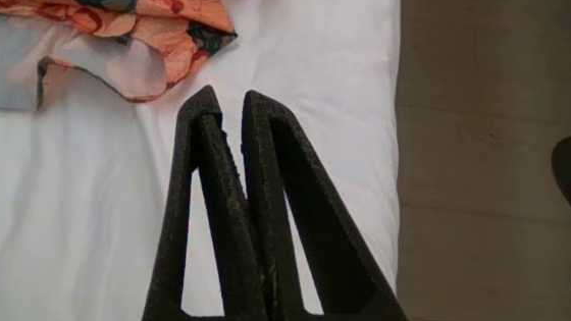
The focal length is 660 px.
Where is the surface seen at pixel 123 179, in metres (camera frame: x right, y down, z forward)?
(-0.136, 0.016, 0.539)

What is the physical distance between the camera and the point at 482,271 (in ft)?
3.871

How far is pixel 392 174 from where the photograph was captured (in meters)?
0.613

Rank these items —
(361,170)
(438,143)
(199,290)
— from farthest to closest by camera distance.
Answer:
(438,143), (361,170), (199,290)

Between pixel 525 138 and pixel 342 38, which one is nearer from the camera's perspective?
pixel 342 38

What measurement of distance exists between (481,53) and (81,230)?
104.8 centimetres

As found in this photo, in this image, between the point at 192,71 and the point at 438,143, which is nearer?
the point at 192,71

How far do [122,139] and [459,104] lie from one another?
0.891 metres

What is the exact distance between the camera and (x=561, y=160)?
127.9 centimetres

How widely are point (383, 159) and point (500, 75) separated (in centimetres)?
82.3

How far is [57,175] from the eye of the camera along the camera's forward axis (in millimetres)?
529

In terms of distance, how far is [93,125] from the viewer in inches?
21.77

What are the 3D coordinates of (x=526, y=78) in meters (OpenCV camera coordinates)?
(0.464, -0.161, 1.355)

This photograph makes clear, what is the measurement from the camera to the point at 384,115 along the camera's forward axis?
621 mm

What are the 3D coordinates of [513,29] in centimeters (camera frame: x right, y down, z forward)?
(45.6, -26.9, 140.2)

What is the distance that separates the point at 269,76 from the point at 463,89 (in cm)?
80.2

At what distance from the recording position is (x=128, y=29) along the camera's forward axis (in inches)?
22.03

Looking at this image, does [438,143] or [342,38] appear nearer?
[342,38]

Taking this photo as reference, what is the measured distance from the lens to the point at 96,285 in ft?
1.636

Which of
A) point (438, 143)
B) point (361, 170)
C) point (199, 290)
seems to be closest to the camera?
point (199, 290)

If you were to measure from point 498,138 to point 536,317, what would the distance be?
12.93 inches

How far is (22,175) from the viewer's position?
0.522m

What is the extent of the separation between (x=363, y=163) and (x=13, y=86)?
1.034 ft
